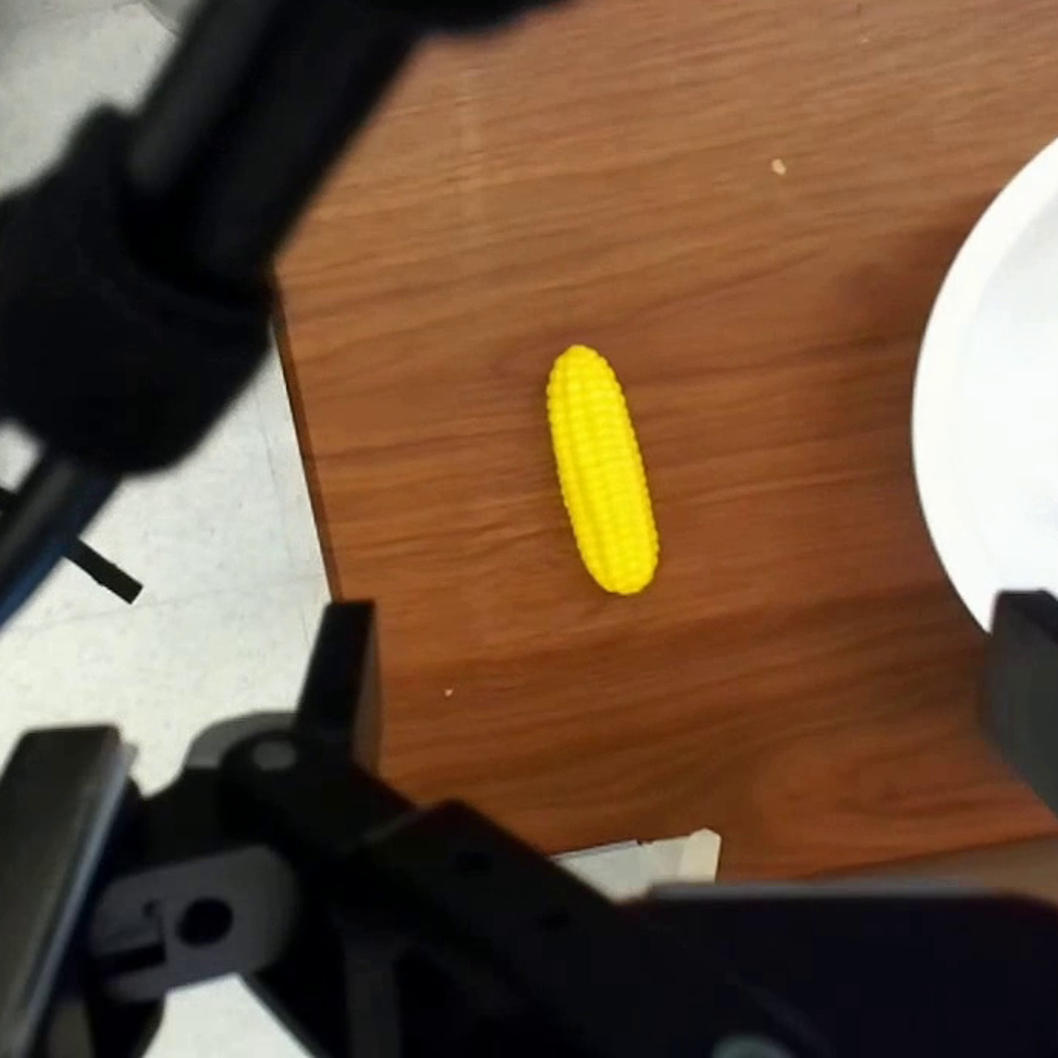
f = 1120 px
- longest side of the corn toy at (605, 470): 0.093 meters
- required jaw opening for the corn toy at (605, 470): 0.031 meters
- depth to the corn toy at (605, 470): 0.405 meters
